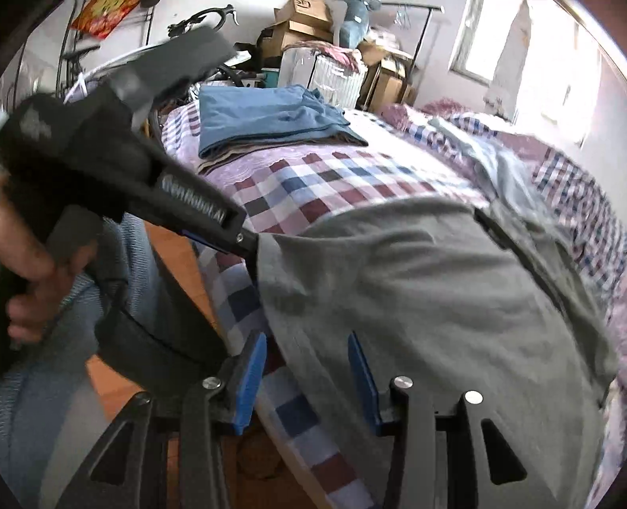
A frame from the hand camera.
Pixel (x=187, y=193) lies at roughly 0.08 m from the camera.
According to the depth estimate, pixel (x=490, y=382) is 0.12 m from the camera.
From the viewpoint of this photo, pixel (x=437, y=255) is 0.19 m away.
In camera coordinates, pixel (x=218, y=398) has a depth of 0.07 m.
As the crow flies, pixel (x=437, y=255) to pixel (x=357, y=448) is 0.16 m.
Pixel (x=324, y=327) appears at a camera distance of 0.16 m.
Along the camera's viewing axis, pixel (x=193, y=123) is 0.45 m out.
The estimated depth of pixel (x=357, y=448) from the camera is 0.11 m.
